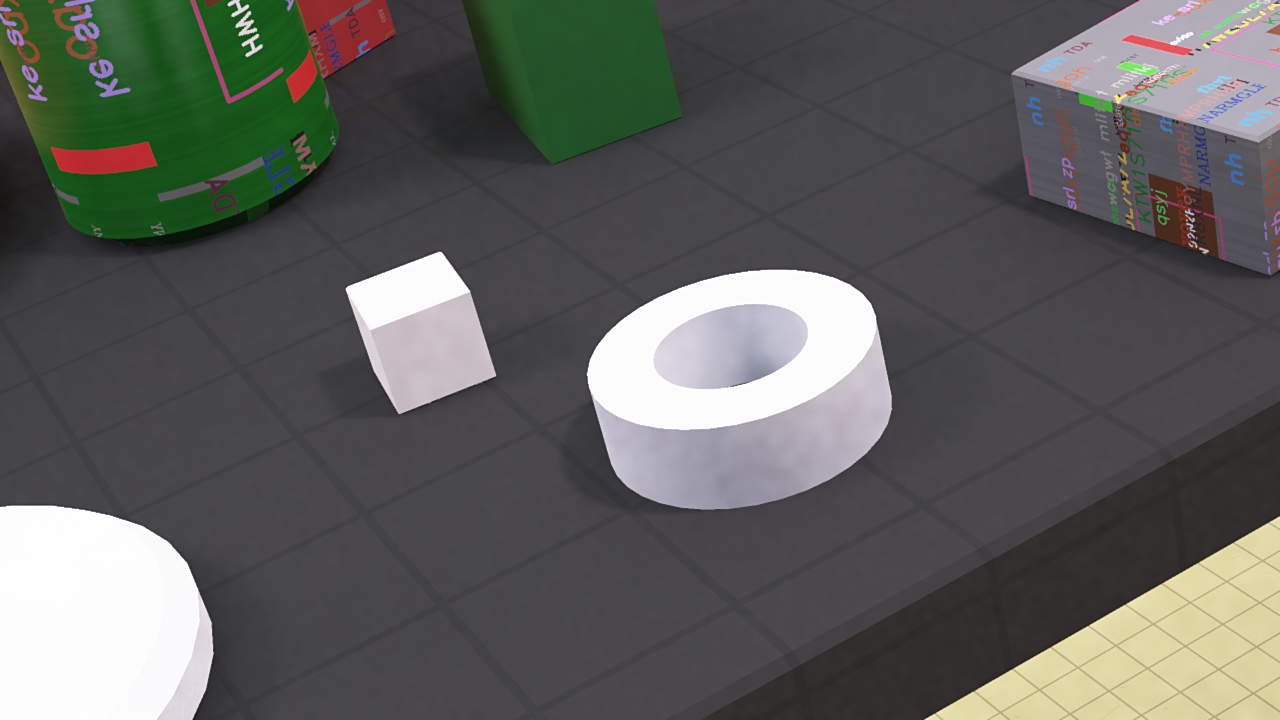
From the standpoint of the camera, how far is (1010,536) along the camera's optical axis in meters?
0.38

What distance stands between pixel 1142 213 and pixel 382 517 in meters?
0.18

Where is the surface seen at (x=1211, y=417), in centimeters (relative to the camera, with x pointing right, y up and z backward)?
(10.8, -1.1, -39.7)

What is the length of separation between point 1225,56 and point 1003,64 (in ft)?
0.34

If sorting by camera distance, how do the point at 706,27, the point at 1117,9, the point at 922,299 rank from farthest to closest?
the point at 706,27
the point at 1117,9
the point at 922,299

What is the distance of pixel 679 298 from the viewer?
0.44 m

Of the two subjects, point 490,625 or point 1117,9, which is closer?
point 490,625

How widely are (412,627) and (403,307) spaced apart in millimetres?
88

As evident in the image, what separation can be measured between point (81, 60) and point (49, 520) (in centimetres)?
16.1

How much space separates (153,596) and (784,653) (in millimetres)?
120

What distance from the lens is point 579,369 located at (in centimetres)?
46.6

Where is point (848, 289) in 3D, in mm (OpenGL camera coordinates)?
(43, 14, -430)

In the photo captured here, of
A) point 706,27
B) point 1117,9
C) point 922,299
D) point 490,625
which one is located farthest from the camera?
point 706,27

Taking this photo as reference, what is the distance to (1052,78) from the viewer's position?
461mm

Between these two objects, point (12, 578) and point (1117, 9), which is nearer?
point (12, 578)

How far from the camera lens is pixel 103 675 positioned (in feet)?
1.23

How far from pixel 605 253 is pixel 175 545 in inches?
5.13

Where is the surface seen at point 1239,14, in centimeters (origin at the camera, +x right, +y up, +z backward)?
(13.4, 7.7, -46.7)

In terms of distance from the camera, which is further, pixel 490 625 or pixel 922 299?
pixel 922 299

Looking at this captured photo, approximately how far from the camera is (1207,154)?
1.413 ft

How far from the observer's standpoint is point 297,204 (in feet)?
1.90

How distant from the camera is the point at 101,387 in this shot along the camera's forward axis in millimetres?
512

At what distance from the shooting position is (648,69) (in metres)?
0.56
